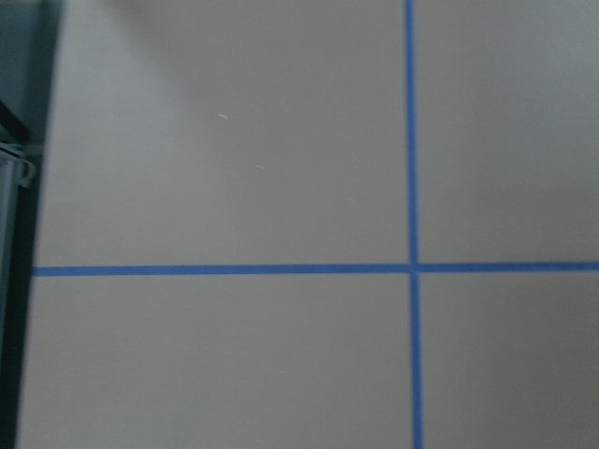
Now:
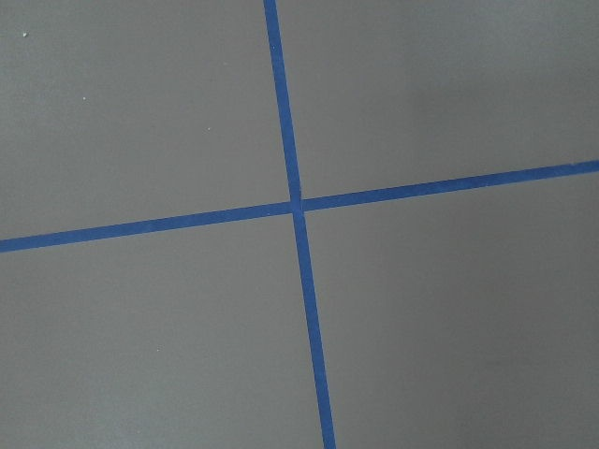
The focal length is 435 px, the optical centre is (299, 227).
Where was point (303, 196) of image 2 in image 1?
[418, 261]
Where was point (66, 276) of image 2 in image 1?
[221, 300]
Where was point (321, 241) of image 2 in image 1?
[430, 299]
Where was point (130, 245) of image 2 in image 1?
[275, 282]
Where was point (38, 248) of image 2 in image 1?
[203, 275]
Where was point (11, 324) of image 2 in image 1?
[171, 333]
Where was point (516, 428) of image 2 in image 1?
out of view
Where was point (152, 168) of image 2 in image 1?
[300, 224]
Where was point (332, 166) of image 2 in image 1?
[444, 239]
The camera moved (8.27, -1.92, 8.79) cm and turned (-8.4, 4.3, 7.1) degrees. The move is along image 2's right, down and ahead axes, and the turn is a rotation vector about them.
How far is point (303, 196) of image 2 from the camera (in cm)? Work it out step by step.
Same point in image 1: (418, 261)
Lens distortion: small
With the camera's turn undone = (418, 261) rotated by (8.4, -4.3, -7.1) degrees = (383, 184)
Parallax in x = 383 - 303 = 80 px
Pixels from centre = 383 - 299 = 84 px
Depth = (focal length · move right - pixels from centre · move ahead) / parallax = (435 · 8.27 - 84 · 8.79) / 80 = (3597.45 - 738.36) / 80 = 2859.09 / 80 = 35.7 cm
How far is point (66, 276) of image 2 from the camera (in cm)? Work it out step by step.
Same point in image 1: (221, 300)
Lens distortion: small
With the camera's turn undone = (221, 300) rotated by (8.4, -4.3, -7.1) degrees = (194, 247)
Parallax in x = 194 - 66 = 128 px
Pixels from centre = 194 - 299 = -105 px
Depth = (focal length · move right - pixels from centre · move ahead) / parallax = (435 · 8.27 - (-105) · 8.79) / 128 = (3597.45 - (-922.95)) / 128 = 4520.4 / 128 = 35.3 cm
